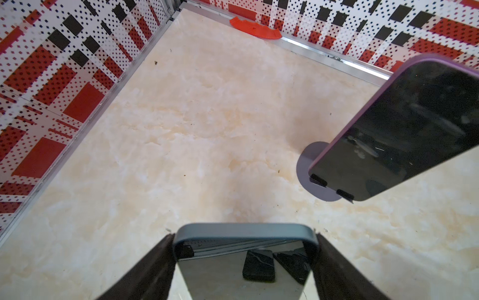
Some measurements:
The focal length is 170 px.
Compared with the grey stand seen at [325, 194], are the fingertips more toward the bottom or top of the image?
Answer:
The fingertips are closer to the bottom edge than the grey stand seen at [325, 194].
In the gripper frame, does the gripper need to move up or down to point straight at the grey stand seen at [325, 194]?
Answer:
In the gripper's own frame, pointing straight at the grey stand seen at [325, 194] requires the gripper to move down.
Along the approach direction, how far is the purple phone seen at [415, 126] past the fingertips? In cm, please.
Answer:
About 5.3 cm, forward only.
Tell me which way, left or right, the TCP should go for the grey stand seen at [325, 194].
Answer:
My answer: right.
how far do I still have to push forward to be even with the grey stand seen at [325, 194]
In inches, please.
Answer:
I'd say 5.3 in.
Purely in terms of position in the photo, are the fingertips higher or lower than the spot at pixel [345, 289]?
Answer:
The fingertips are higher in the photo.
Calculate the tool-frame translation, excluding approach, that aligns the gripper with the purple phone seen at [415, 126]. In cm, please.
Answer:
Aligning the claw with the purple phone seen at [415, 126] in gripper coordinates takes 12.6 cm to the right and 4.6 cm up.
